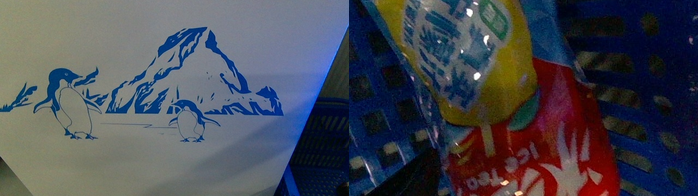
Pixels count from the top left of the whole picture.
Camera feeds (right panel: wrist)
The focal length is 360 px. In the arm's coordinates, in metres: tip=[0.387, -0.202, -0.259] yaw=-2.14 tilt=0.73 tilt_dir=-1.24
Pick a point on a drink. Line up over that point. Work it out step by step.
Drink: at (524, 159)
Spot straight below the gripper: (558, 155)
Gap right in the image ≈ -0.010 m
Gap up in the image ≈ -0.001 m
Image right, in the arm's axes = (cos(yaw), sin(yaw)) = (cos(-2.14), sin(-2.14)) = (-0.539, -0.842)
Image up, in the arm's axes = (-sin(yaw), cos(yaw)) = (0.842, -0.539)
Move = gap right × image right + gap up × image up = -0.010 × (-0.539, -0.842) + (-0.001) × (0.842, -0.539) = (0.005, 0.009) m
Target = tip + move = (0.387, -0.202) + (0.005, 0.009) = (0.392, -0.193) m
Distance to move = √(0.005² + 0.009²) = 0.010 m
Lined up before moving (within 0.02 m)? 0.010 < 0.02, so yes
